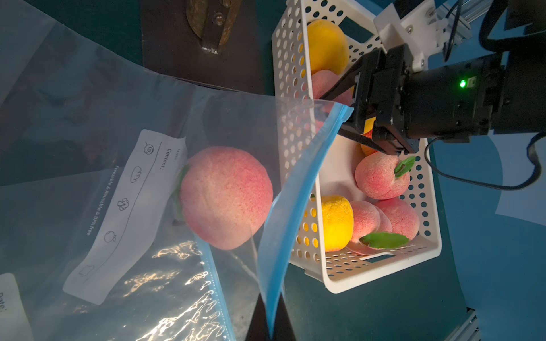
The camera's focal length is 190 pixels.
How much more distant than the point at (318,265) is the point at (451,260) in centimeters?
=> 29.9 cm
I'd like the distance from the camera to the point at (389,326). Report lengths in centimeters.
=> 33.4 cm
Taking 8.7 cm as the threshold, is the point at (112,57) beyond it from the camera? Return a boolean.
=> True
